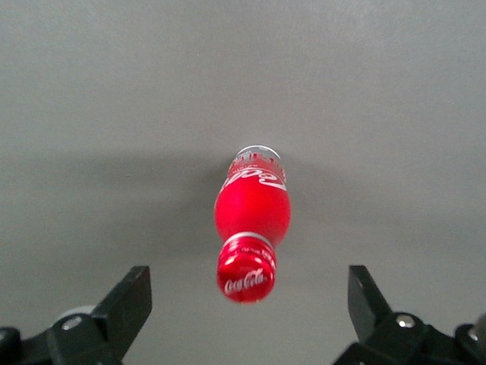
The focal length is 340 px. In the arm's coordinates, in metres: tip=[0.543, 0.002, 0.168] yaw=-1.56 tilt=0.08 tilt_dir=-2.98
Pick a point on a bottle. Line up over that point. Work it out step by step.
Bottle: at (252, 204)
Going straight down, the gripper lands at: (245, 271)
Error right in the image ≈ 0.002 m
Error up in the image ≈ 0.023 m
Image right, in the arm's axes = (cos(yaw), sin(yaw)) = (cos(-1.56), sin(-1.56)) = (0.011, -1.000)
Image up, in the arm's axes = (-sin(yaw), cos(yaw)) = (1.000, 0.011)
Move = error right × image right + error up × image up = 0.002 × (0.011, -1.000) + 0.023 × (1.000, 0.011) = (0.023, -0.002) m
New position = tip + move = (0.543, 0.002) + (0.023, -0.002) = (0.566, 0.000) m
Distance to move = √(0.023² + (-0.002)²) = 0.023 m
Already lined up (within 0.02 m)? 0.023 ≥ 0.02, so no
